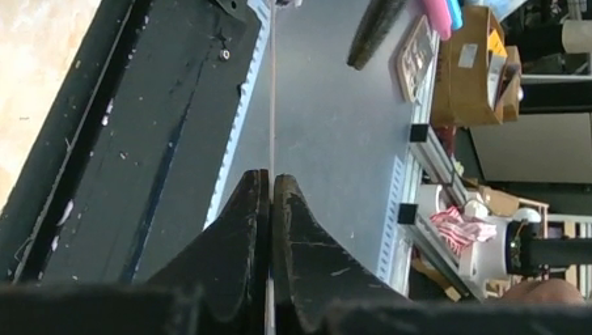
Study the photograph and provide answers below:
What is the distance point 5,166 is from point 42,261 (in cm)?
5.6

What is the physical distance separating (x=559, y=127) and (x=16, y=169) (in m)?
4.24

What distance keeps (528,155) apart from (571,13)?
1030 mm

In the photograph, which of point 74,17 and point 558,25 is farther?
point 558,25

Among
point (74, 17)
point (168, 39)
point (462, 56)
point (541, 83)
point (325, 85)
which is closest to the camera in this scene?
point (74, 17)

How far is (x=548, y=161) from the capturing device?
4.12 metres

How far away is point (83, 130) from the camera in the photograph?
1.063ft

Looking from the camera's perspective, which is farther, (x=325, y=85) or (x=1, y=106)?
(x=325, y=85)

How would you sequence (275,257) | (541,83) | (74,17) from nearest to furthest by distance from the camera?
1. (275,257)
2. (74,17)
3. (541,83)

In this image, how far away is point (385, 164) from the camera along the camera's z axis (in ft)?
2.46

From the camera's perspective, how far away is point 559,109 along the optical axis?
12.580 feet

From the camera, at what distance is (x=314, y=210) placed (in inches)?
22.57

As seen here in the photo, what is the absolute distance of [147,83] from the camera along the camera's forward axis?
1.192 ft

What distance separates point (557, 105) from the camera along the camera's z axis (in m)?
3.84

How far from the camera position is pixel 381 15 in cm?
13.8

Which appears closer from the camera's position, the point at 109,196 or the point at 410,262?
the point at 109,196

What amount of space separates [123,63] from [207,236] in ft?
0.91

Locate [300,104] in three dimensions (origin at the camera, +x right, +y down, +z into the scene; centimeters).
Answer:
(0.4, -6.2, 54.3)

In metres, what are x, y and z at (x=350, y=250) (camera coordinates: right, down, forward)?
(0.060, 0.093, 0.656)

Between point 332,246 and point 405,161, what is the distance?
2.442 ft

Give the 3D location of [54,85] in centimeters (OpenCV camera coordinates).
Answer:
(-13.3, -4.5, 30.2)

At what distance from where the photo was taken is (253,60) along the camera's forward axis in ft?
1.53

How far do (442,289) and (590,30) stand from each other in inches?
135.10
